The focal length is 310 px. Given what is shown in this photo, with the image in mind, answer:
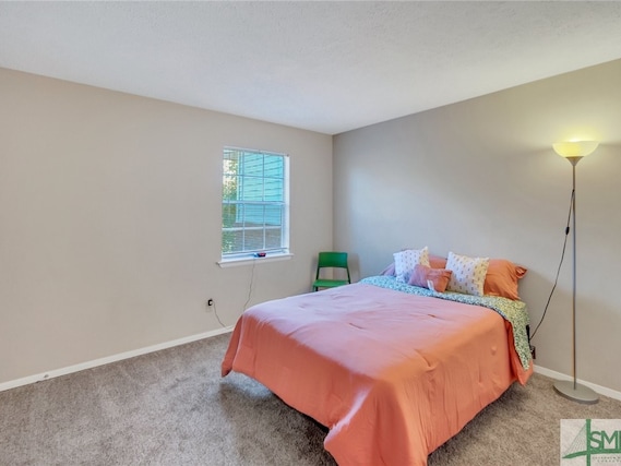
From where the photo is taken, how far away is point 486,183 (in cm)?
293

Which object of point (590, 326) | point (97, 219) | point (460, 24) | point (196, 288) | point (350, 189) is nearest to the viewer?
point (460, 24)

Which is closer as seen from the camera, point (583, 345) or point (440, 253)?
point (583, 345)

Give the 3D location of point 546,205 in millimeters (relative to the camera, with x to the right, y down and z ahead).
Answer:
(1969, -227, 2547)

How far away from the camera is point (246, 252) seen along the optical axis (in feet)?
12.9

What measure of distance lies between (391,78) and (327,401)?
2.40 metres

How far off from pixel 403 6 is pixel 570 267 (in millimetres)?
2314

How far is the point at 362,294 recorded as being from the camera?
9.20 ft

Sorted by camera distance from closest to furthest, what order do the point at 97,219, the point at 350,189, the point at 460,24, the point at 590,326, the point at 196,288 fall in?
the point at 460,24 < the point at 590,326 < the point at 97,219 < the point at 196,288 < the point at 350,189

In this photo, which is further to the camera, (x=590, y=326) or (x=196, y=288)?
(x=196, y=288)

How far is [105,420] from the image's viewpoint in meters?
2.09

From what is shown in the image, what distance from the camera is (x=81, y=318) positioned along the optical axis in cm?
280

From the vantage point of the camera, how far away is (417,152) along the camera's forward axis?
11.4 feet

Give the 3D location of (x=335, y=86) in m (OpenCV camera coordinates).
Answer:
(0.22, -1.27, 2.74)

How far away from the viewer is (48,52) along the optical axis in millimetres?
2229

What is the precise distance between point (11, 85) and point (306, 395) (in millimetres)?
3099

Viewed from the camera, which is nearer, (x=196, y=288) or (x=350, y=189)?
(x=196, y=288)

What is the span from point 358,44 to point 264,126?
79.1 inches

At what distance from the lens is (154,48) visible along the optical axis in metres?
2.14

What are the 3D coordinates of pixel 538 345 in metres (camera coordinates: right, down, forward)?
(1.97, 0.97, 2.63)

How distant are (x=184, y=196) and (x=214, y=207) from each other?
13.1 inches

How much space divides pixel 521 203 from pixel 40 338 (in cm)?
418

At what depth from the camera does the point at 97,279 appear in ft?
9.36
